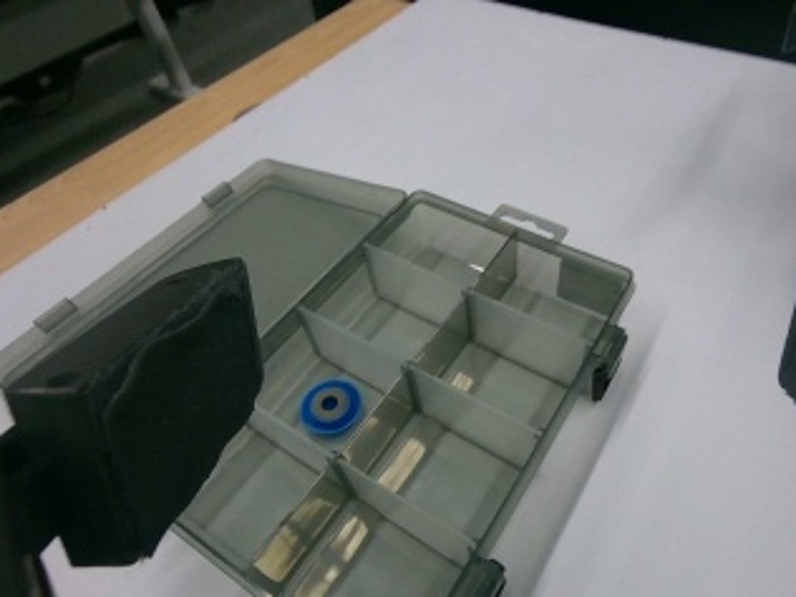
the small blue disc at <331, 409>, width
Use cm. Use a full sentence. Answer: The width across the small blue disc at <331, 409> works out to 3.0 cm.
